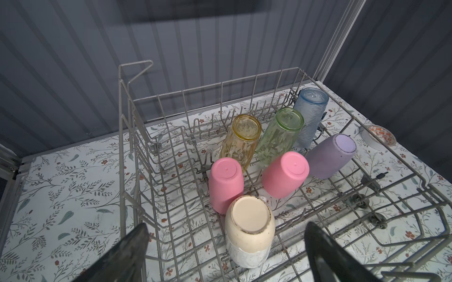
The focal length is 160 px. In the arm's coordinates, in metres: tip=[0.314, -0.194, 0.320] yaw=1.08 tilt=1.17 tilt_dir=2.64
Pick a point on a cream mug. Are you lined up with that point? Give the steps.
Cream mug: at (250, 218)
Where the gripper would land if lowered straight down: (221, 270)
Offset right in the picture ≈ 0.046 m
Offset up in the picture ≈ 0.056 m
Picture right, in the arm's axes = (cos(yaw), sin(yaw)) = (cos(1.08), sin(1.08)) = (0.471, 0.882)
Picture up, in the arm's axes = (-sin(yaw), cos(yaw)) = (-0.882, 0.471)
Move = offset right * picture right + offset up * picture up = 0.046 * (0.471, 0.882) + 0.056 * (-0.882, 0.471) = (-0.028, 0.067) m
Target = tip + move = (0.314, -0.194) + (-0.028, 0.067) = (0.286, -0.127) m
Length of the move = sqrt((-0.028)^2 + 0.067^2) = 0.073 m
Lined up (within 0.02 m)? 0.073 >= 0.02, so no
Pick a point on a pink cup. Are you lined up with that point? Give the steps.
Pink cup: at (284, 175)
Where the gripper would land if lowered straight down: (221, 270)
Offset right in the picture ≈ 0.121 m
Offset up in the picture ≈ 0.129 m
Picture right, in the arm's axes = (cos(yaw), sin(yaw)) = (cos(1.08), sin(1.08)) = (0.471, 0.882)
Picture up, in the arm's axes = (-sin(yaw), cos(yaw)) = (-0.882, 0.471)
Move = offset right * picture right + offset up * picture up = 0.121 * (0.471, 0.882) + 0.129 * (-0.882, 0.471) = (-0.057, 0.167) m
Target = tip + move = (0.314, -0.194) + (-0.057, 0.167) = (0.257, -0.027) m
Length of the move = sqrt((-0.057)^2 + 0.167^2) = 0.176 m
Lined up (within 0.02 m)? 0.176 >= 0.02, so no
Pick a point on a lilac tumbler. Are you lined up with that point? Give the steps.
Lilac tumbler: at (333, 153)
Where the gripper would land if lowered straight down: (221, 270)
Offset right in the picture ≈ 0.243 m
Offset up in the picture ≈ 0.183 m
Picture right, in the arm's axes = (cos(yaw), sin(yaw)) = (cos(1.08), sin(1.08)) = (0.471, 0.882)
Picture up, in the arm's axes = (-sin(yaw), cos(yaw)) = (-0.882, 0.471)
Move = offset right * picture right + offset up * picture up = 0.243 * (0.471, 0.882) + 0.183 * (-0.882, 0.471) = (-0.047, 0.301) m
Target = tip + move = (0.314, -0.194) + (-0.047, 0.301) = (0.267, 0.107) m
Length of the move = sqrt((-0.047)^2 + 0.301^2) = 0.305 m
Lined up (within 0.02 m)? 0.305 >= 0.02, so no
